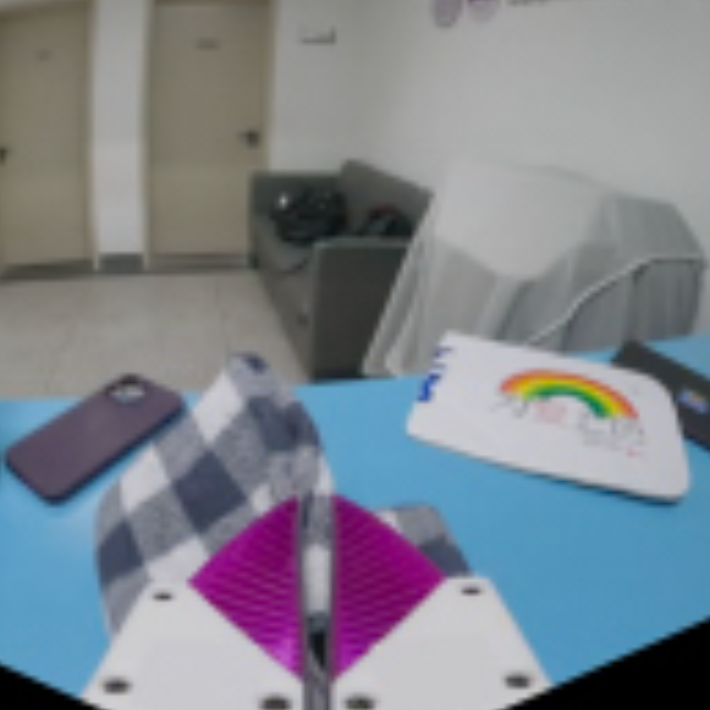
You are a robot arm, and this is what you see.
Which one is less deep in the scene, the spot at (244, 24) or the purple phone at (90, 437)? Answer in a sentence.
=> When the spot at (244, 24) and the purple phone at (90, 437) are compared by distance to the camera, the closer is the purple phone at (90, 437).
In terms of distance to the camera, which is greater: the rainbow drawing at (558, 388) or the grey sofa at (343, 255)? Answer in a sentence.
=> For the rainbow drawing at (558, 388) versus the grey sofa at (343, 255), the deeper object is the grey sofa.
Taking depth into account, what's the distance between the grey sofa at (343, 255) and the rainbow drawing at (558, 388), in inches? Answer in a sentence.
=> From the grey sofa at (343, 255) to the rainbow drawing at (558, 388) it is 51.5 inches.
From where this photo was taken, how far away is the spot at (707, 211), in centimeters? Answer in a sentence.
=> The spot at (707, 211) lies at roughly 100.8 centimeters from the camera.
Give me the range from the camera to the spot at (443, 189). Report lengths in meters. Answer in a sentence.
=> The z-distance from the camera to the spot at (443, 189) is 1.240 meters.
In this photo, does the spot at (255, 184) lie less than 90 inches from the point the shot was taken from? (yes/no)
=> no
